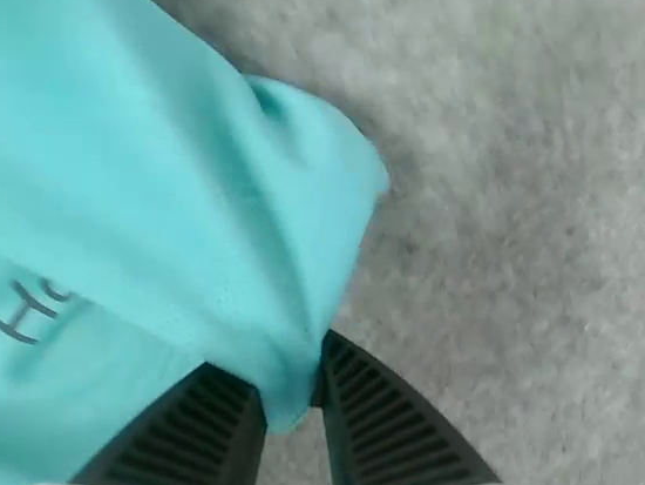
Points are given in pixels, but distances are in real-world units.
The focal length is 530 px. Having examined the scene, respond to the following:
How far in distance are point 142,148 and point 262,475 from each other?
5.77 inches

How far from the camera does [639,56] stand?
0.217 m

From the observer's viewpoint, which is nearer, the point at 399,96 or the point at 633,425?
the point at 399,96

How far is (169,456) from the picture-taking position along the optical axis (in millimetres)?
87

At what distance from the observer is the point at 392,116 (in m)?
0.196

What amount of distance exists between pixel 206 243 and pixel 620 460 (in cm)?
24.9

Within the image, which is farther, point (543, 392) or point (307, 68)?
point (543, 392)

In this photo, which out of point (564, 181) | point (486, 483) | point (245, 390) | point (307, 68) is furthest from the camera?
point (564, 181)

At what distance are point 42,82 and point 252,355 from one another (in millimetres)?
80

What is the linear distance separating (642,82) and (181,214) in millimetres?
202

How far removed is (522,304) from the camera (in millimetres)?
227

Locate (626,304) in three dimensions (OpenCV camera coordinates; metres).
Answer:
(0.140, 0.029, 0.241)

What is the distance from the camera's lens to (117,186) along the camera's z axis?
0.411ft

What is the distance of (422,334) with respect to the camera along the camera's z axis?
21.8cm

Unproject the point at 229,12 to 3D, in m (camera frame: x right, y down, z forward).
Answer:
(-0.030, -0.075, 0.176)

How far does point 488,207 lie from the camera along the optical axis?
21.4 centimetres

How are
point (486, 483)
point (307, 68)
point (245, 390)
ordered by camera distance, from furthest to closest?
point (307, 68) > point (245, 390) > point (486, 483)

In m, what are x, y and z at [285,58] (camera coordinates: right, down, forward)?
(-0.013, -0.063, 0.183)

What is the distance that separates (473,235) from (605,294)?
2.95 inches

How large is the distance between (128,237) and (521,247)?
6.36 inches

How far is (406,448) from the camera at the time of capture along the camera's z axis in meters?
0.089

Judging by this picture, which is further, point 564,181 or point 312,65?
point 564,181

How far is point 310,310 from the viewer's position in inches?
4.97
